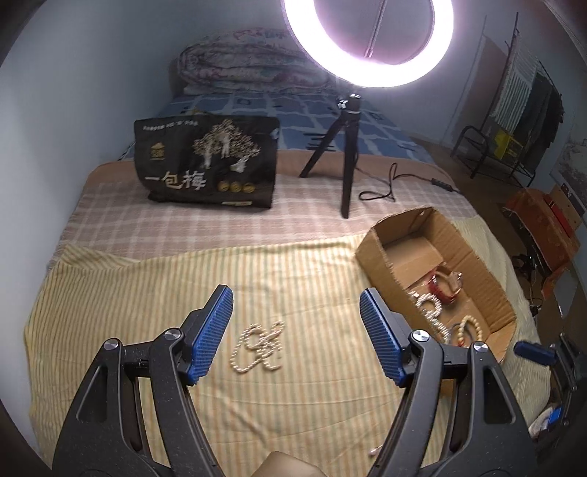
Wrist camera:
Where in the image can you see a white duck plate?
No white duck plate in this image
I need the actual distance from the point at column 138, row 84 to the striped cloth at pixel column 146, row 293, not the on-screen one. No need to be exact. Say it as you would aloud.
Sixty-seven centimetres
